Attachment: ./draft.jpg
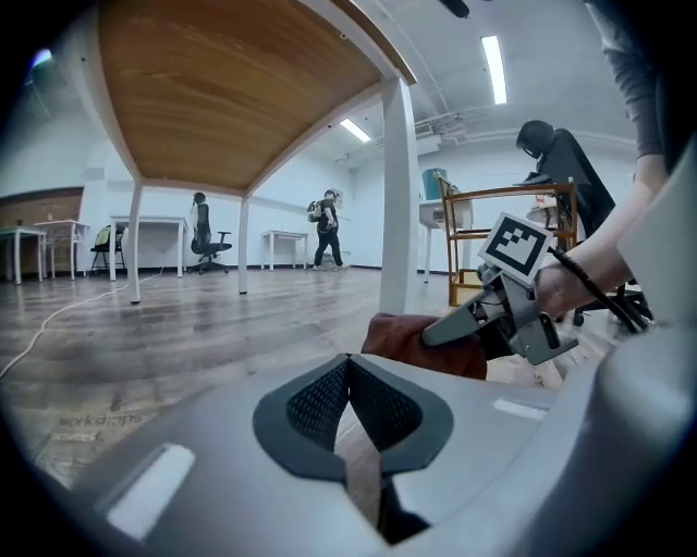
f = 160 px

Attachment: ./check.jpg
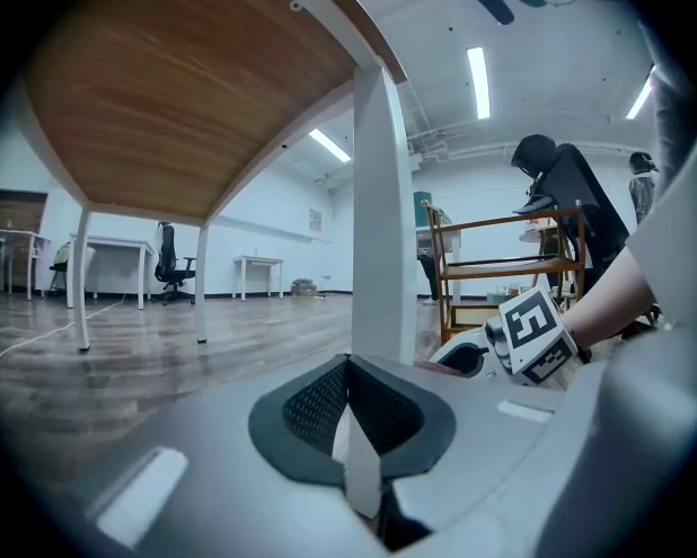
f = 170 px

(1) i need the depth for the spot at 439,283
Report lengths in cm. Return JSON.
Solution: {"estimate_cm": 75}
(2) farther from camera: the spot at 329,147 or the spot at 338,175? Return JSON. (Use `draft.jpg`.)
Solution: {"estimate": "spot at 338,175"}
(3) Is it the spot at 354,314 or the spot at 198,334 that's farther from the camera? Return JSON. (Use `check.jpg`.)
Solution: {"estimate": "spot at 198,334"}
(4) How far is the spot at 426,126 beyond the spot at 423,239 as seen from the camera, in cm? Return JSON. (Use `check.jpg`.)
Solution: {"estimate_cm": 125}
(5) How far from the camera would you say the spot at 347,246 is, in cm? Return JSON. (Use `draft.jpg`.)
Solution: {"estimate_cm": 476}
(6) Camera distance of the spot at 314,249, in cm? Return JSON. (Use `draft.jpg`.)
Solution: {"estimate_cm": 402}
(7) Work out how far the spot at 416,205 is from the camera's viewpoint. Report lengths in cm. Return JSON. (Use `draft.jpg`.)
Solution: {"estimate_cm": 27}
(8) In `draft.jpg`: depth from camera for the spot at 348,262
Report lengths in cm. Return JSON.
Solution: {"estimate_cm": 483}
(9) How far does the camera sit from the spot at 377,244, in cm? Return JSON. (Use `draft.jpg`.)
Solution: {"estimate_cm": 427}
